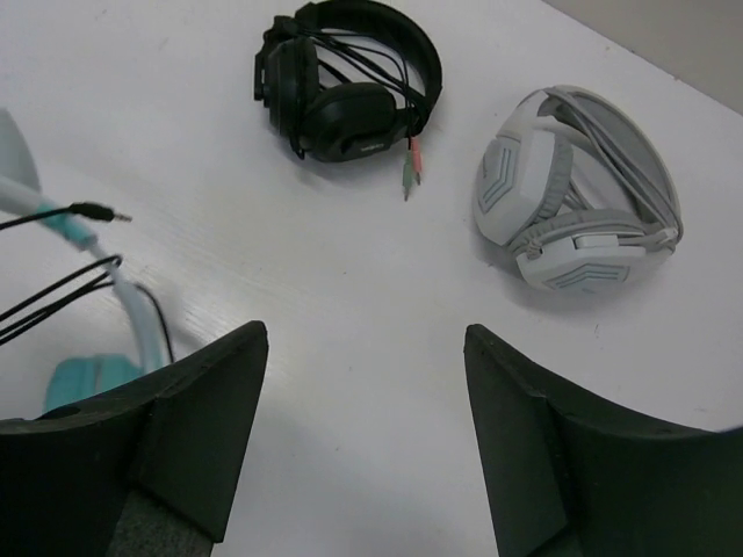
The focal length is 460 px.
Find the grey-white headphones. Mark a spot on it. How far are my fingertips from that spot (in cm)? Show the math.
Where the fingertips would meet: at (363, 333), depth: about 14.9 cm
Grey-white headphones: at (569, 244), depth: about 33.9 cm
Forward = object depth - fingertip depth = 33.9 - 14.9 = 19.0 cm
Right of the fingertips: about 14.6 cm
Down from the fingertips: about -4.2 cm
Straight-line distance = sqrt(forward^2 + right^2 + down^2) = sqrt(19.0^2 + 14.6^2 + (-4.2)^2) = 24.3 cm
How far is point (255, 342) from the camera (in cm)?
13.6
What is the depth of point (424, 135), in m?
0.454
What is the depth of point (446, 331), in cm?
39.5
